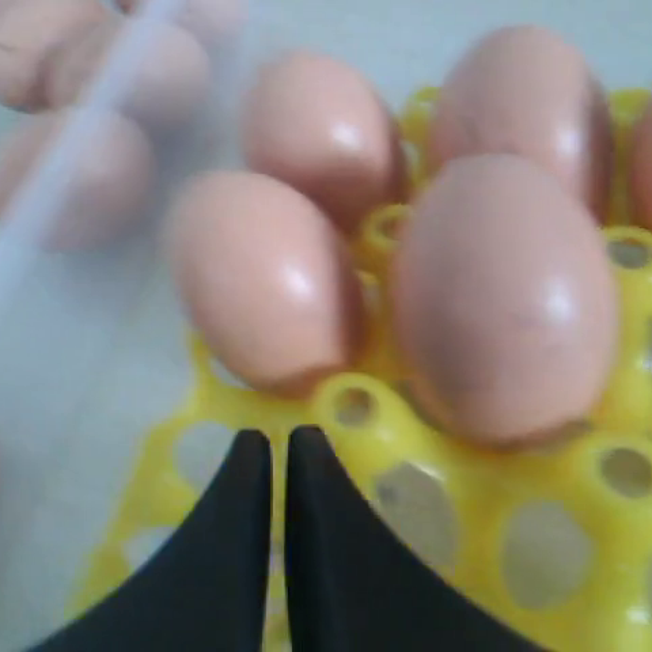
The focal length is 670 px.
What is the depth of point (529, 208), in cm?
12.5
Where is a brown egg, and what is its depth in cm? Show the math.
Location: (523, 95)
Edges: (444, 84), (612, 135)
Span in the image = √((612 − 444)² + (135 − 84)²) = 176 px
Real span ≈ 4.1 cm
Depth = focal length × real span ÷ span in the image = 670 × 4.1 ÷ 176 = 15.6 cm
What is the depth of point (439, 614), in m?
0.065
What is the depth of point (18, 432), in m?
0.215
